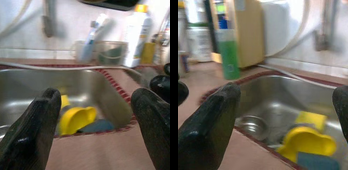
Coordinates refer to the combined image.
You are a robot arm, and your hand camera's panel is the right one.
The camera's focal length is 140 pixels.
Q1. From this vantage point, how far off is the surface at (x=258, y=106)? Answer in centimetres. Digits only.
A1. 59.3

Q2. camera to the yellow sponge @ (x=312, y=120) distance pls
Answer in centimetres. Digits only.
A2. 48.4

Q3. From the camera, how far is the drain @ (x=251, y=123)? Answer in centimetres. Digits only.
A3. 51.3

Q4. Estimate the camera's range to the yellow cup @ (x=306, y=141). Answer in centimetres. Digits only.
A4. 34.3

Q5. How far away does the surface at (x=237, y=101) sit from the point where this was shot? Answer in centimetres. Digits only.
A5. 9.4

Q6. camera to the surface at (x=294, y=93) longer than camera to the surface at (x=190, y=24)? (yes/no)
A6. No

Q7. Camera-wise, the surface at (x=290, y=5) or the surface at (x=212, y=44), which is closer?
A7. surface at (x=290, y=5)

